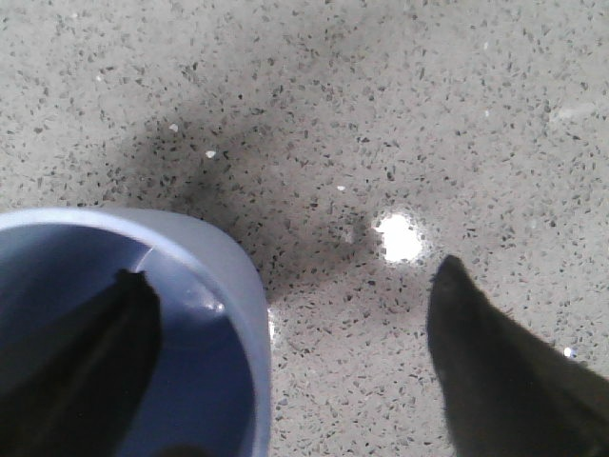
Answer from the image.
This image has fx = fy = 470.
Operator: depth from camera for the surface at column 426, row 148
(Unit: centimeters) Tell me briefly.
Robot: The camera is 19.2 cm from the surface at column 426, row 148.
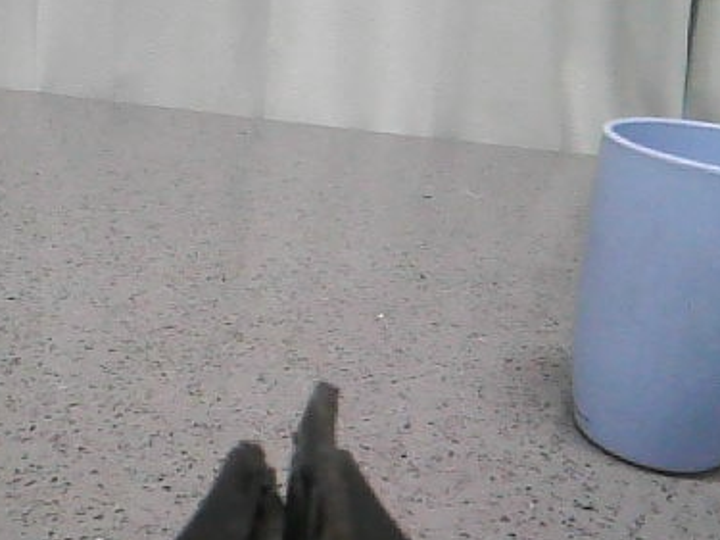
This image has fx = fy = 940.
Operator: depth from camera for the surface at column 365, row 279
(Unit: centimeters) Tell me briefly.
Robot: The camera is 46.2 cm from the surface at column 365, row 279.
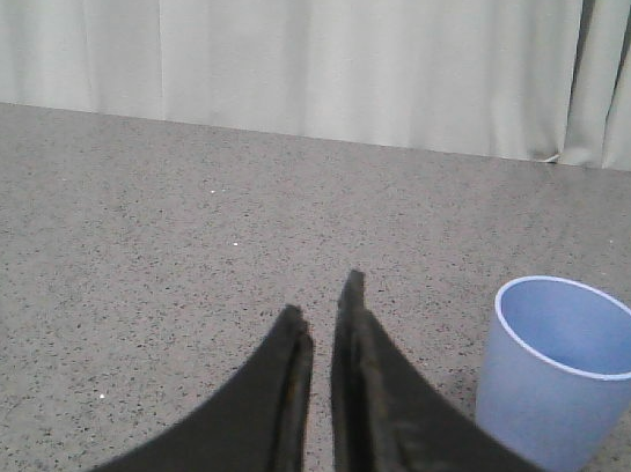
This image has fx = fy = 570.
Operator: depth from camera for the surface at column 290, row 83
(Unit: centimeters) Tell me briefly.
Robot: The camera is 72.2 cm from the surface at column 290, row 83.
